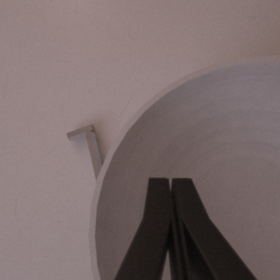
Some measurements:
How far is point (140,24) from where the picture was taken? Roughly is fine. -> 17 centimeters.
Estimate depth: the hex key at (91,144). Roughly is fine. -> 16 centimeters.
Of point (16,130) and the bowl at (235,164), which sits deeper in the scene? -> Point (16,130).
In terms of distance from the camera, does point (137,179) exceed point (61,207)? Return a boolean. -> False
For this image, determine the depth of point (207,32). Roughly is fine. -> 16 centimeters.
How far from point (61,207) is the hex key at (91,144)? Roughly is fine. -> 5 centimeters.
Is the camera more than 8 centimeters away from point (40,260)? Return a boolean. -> True
